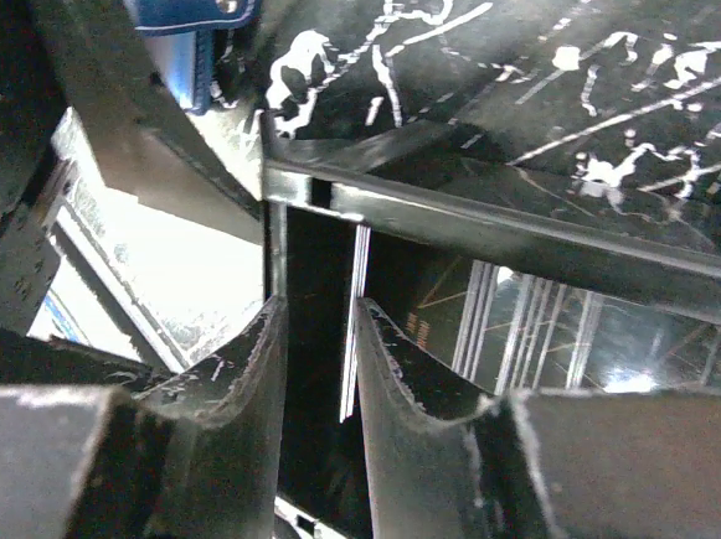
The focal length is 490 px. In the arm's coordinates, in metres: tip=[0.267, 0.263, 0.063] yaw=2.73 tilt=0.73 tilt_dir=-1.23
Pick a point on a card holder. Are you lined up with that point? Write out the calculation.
Card holder: pixel (169, 0)
Where the gripper would land if lowered vertically: (345, 292)
Error right in the picture ≈ -0.071 m
Error up in the picture ≈ 0.092 m
Picture right, in the arm's axes = (cos(yaw), sin(yaw)) = (cos(2.73), sin(2.73)) = (-0.916, 0.400)
Picture up, in the arm's axes = (-sin(yaw), cos(yaw)) = (-0.400, -0.916)
Move = error right * picture right + error up * picture up = -0.071 * (-0.916, 0.400) + 0.092 * (-0.400, -0.916) = (0.028, -0.113) m
New position = tip + move = (0.267, 0.263) + (0.028, -0.113) = (0.295, 0.150) m
Distance to move = sqrt(0.028^2 + (-0.113)^2) = 0.116 m
Lined up (within 0.02 m)? 0.116 >= 0.02, so no
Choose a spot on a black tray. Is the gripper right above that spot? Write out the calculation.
Black tray: pixel (485, 236)
Where the gripper would land if lowered vertically: (345, 292)
Error right in the picture ≈ 0.052 m
Error up in the picture ≈ 0.043 m
Picture right, in the arm's axes = (cos(yaw), sin(yaw)) = (cos(2.73), sin(2.73)) = (-0.916, 0.400)
Picture up, in the arm's axes = (-sin(yaw), cos(yaw)) = (-0.400, -0.916)
Move = error right * picture right + error up * picture up = 0.052 * (-0.916, 0.400) + 0.043 * (-0.400, -0.916) = (-0.065, -0.019) m
New position = tip + move = (0.267, 0.263) + (-0.065, -0.019) = (0.202, 0.244) m
Distance to move = sqrt((-0.065)^2 + (-0.019)^2) = 0.068 m
Lined up (within 0.02 m)? 0.068 >= 0.02, so no
